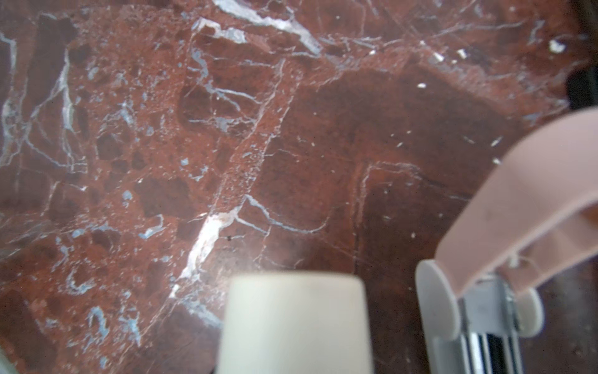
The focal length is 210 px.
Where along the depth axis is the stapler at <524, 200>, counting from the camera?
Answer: 4.2 cm
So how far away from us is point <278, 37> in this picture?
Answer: 12.3 cm
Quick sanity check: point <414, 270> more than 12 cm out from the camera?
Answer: no
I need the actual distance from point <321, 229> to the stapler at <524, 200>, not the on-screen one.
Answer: 7.2 cm
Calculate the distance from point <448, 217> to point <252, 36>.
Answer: 14.0 cm
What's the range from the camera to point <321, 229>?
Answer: 10.4 cm
